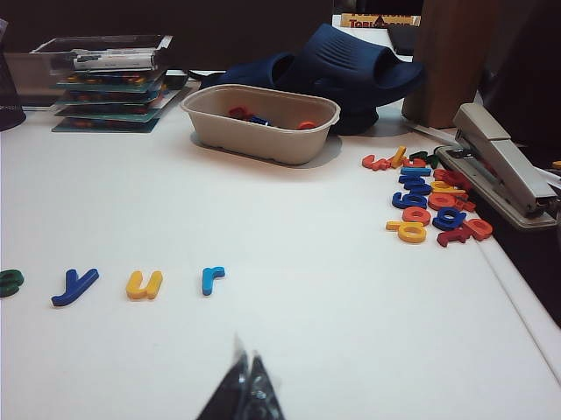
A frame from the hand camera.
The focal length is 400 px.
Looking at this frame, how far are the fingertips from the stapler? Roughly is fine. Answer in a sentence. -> From the fingertips, the distance to the stapler comes to 363 mm.
